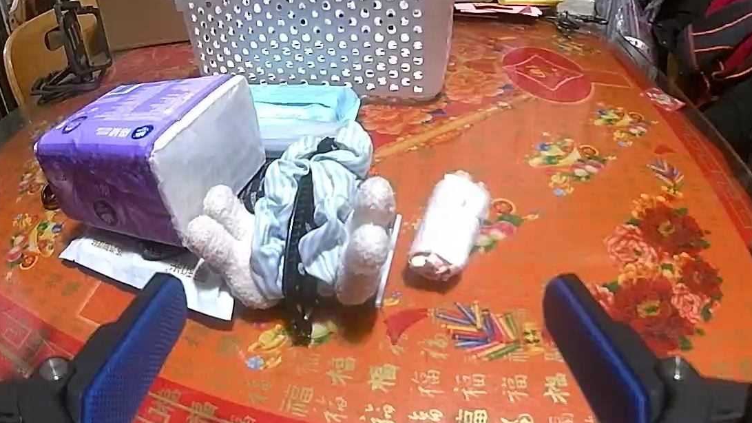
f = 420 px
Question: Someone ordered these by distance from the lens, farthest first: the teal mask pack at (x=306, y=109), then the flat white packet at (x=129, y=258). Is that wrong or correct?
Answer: correct

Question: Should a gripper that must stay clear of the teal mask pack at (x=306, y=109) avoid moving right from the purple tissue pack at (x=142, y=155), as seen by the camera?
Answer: yes

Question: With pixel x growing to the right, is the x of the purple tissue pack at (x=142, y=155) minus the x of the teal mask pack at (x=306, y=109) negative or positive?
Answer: negative

